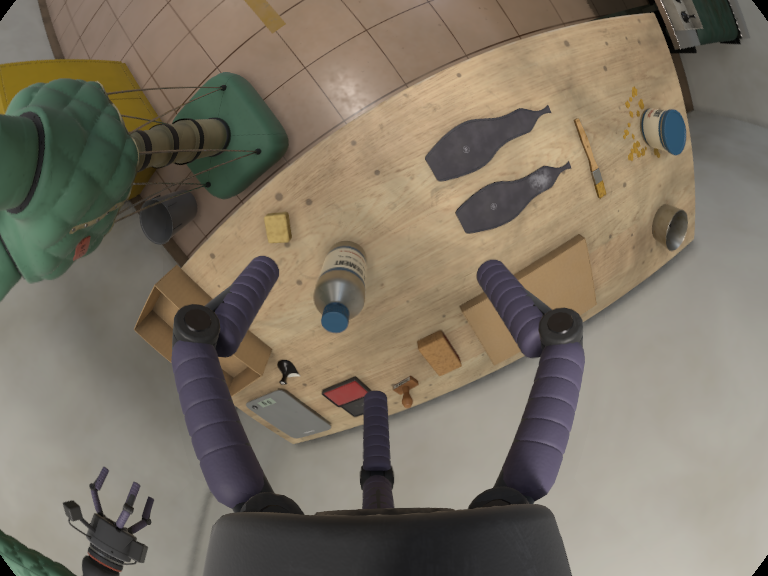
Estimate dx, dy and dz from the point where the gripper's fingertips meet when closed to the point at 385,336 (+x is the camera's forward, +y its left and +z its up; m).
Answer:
(0.462, -0.006, -0.086)

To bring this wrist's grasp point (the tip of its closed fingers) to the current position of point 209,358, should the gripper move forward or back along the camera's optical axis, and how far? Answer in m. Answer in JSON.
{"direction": "back", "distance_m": 0.068}

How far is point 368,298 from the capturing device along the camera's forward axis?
0.539 metres

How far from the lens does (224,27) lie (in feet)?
2.575

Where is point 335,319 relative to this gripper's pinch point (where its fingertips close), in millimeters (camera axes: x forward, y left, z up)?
(208, 56, -21)

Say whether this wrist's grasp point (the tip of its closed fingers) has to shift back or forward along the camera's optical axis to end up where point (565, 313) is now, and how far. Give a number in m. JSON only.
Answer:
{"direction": "back", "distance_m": 0.059}

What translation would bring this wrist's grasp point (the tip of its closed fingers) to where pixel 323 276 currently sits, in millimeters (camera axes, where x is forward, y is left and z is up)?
(249, 79, 32)

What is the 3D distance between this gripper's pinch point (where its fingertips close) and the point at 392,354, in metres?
0.509

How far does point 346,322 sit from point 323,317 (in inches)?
1.13

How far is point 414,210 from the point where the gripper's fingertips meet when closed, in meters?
0.358

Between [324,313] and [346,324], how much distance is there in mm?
30

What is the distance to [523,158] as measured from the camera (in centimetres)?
40.2

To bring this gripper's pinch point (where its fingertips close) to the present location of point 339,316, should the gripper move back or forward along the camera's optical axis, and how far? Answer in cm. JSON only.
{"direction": "forward", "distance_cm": 20.6}

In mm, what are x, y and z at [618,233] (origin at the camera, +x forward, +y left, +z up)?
(471, -527, 122)

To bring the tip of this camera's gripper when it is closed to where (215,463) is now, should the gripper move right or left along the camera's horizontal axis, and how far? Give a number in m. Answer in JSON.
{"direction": "left", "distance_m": 0.032}

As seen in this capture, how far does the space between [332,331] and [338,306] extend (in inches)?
1.31

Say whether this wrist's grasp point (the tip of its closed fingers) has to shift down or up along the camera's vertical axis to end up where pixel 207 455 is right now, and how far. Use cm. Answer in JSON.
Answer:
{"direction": "down", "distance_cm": 1.9}

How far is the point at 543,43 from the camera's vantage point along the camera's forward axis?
0.946 feet

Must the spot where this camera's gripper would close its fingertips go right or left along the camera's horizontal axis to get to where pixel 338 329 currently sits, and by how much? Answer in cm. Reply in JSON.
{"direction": "left", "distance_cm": 5.4}

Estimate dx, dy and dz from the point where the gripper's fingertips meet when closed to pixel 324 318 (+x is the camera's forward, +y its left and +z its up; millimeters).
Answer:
(207, 69, -20)
